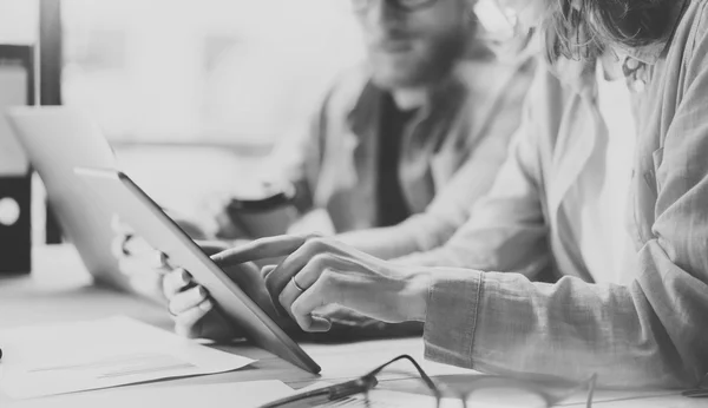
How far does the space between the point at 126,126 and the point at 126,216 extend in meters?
1.18

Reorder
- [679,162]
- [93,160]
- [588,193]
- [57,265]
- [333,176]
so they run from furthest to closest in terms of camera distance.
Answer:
[333,176]
[57,265]
[588,193]
[93,160]
[679,162]

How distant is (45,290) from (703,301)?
3.66 feet

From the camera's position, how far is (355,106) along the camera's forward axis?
2.07 metres

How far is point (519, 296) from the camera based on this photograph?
80 centimetres

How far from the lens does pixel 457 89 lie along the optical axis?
6.41 ft

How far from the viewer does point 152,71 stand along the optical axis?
6.95 feet

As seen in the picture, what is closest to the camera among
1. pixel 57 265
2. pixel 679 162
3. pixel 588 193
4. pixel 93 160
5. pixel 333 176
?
pixel 679 162

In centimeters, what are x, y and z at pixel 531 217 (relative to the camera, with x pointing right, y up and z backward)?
(29, -2, -133)

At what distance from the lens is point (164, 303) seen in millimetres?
1239

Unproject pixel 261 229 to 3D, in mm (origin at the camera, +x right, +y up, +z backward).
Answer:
(-219, -60, -1958)

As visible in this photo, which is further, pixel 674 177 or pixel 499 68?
pixel 499 68

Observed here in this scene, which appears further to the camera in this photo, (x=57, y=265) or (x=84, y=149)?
(x=57, y=265)

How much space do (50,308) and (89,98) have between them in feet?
2.88

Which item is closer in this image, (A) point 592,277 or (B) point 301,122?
(A) point 592,277

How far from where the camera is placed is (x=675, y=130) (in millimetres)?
776

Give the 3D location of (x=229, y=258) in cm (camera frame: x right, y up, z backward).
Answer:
(-13, -6, -89)

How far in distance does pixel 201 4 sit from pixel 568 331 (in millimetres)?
1654

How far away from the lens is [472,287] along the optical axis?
31.8 inches

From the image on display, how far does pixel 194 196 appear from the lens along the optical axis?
6.86 feet

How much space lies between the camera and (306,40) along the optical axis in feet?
7.39

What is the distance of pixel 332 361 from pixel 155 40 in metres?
1.40

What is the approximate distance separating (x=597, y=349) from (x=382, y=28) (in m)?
1.38
